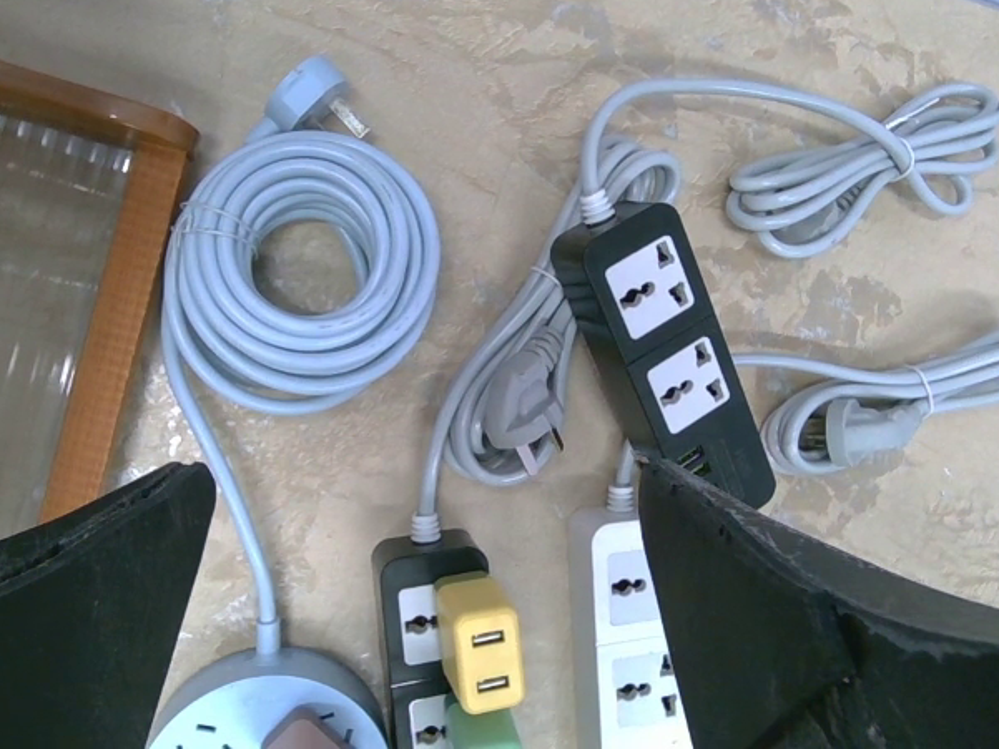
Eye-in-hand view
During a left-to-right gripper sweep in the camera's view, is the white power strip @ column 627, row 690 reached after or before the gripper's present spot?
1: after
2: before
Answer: 1
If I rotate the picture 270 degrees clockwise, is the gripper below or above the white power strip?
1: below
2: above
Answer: 1
